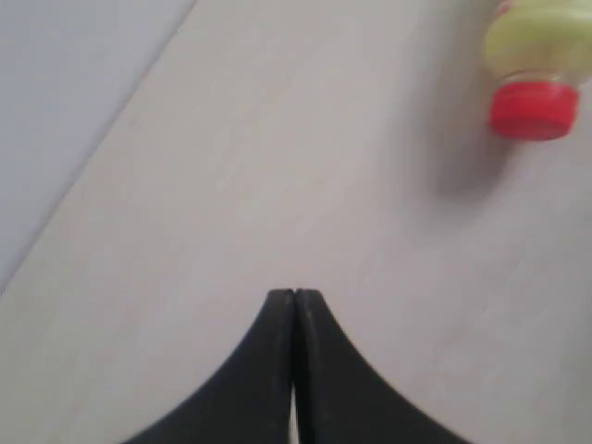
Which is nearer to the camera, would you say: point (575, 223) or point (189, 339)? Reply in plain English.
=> From the camera's viewpoint, the closer of point (575, 223) and point (189, 339) is point (575, 223).
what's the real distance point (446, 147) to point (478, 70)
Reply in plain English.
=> A straight line from point (446, 147) to point (478, 70) would be 50 mm long.
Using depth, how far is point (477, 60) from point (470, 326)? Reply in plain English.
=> From point (477, 60) to point (470, 326) it is 156 mm.
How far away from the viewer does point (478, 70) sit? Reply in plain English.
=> Point (478, 70) appears at a camera distance of 274 mm.
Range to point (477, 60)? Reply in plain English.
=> By my estimate, point (477, 60) is 275 mm from the camera.
